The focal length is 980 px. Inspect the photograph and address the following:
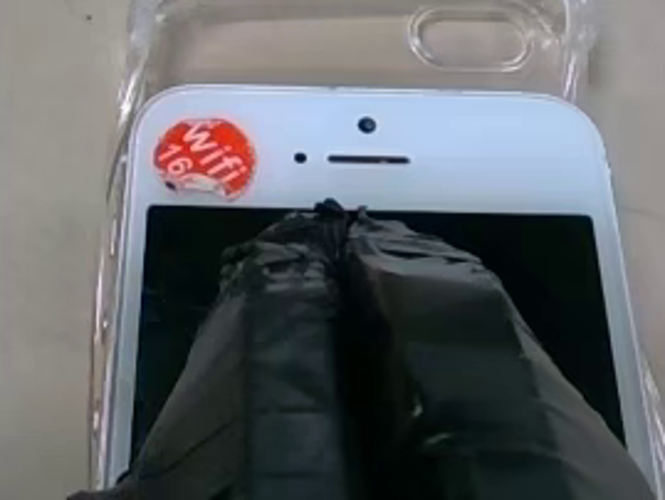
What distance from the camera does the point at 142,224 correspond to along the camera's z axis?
10.8 cm

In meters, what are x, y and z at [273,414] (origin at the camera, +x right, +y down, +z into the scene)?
(-0.004, 0.011, 0.064)

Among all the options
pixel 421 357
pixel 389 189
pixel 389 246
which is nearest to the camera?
pixel 421 357

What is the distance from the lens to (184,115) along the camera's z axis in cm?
11.2

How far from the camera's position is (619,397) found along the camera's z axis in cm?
11.1

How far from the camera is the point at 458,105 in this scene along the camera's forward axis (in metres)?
0.119

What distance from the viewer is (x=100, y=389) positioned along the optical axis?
115mm

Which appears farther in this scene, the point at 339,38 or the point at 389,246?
the point at 339,38

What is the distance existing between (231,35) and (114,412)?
53 millimetres

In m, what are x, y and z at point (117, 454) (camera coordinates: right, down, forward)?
(-0.023, 0.021, 0.102)

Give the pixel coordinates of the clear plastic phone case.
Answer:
[342,16]

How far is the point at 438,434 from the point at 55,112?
7.8cm

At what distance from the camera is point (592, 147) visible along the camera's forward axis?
119 millimetres

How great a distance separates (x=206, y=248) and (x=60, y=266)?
0.79 inches

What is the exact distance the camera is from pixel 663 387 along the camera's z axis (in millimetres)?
121

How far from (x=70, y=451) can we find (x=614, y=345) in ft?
0.204

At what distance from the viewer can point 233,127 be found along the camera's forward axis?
113 mm

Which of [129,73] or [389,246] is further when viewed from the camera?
[129,73]
